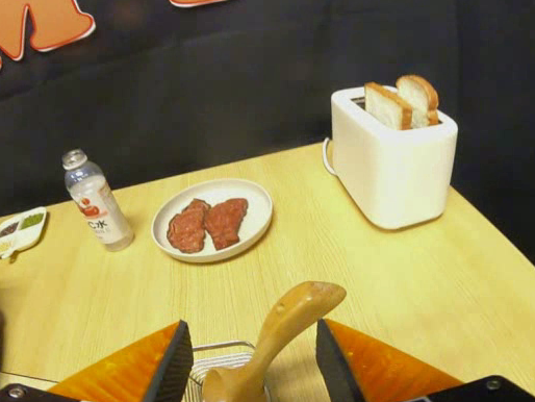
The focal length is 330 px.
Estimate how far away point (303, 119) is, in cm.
66.1
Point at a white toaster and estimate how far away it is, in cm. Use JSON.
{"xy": [392, 165], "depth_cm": 34.6}
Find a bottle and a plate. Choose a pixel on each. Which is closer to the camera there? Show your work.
Bottle: pixel (86, 183), depth ≈ 43.9 cm
Plate: pixel (211, 191), depth ≈ 56.5 cm
Depths: 43.9 < 56.5
Closer to the camera: bottle
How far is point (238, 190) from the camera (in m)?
0.550
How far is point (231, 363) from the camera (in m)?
0.279
